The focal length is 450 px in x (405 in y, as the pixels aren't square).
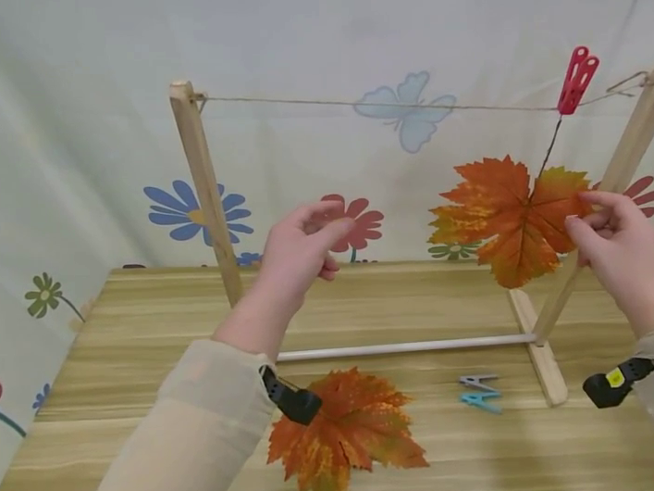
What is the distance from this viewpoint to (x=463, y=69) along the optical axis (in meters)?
0.52

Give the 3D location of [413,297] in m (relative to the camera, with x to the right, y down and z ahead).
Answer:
(0.146, 0.096, 0.751)

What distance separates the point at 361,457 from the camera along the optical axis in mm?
555

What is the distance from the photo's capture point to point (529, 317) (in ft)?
2.22

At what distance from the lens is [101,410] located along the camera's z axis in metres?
0.66

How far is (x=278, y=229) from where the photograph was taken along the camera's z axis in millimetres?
442

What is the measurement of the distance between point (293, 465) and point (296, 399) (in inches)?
9.02

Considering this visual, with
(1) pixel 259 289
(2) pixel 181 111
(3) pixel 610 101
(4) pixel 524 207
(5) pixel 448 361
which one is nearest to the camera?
(2) pixel 181 111

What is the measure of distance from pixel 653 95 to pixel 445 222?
22.4 centimetres

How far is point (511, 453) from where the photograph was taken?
54.6 centimetres

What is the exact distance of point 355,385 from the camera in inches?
24.42

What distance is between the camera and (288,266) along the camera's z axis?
40.8cm

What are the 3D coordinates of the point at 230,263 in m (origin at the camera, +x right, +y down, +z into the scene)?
(-0.100, 0.021, 0.494)

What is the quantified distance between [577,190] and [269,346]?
33.2 cm

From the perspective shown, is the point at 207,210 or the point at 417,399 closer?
the point at 207,210

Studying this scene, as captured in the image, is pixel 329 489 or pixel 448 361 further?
pixel 448 361

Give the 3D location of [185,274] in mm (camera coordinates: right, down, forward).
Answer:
(-250, 58, 844)

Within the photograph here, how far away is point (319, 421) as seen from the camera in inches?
23.12

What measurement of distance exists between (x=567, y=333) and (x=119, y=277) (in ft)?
2.52

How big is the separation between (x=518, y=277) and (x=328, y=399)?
1.000ft

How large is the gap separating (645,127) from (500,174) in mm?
129

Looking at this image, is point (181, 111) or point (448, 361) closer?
point (181, 111)

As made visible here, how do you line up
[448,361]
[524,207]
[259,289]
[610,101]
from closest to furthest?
[259,289]
[524,207]
[610,101]
[448,361]
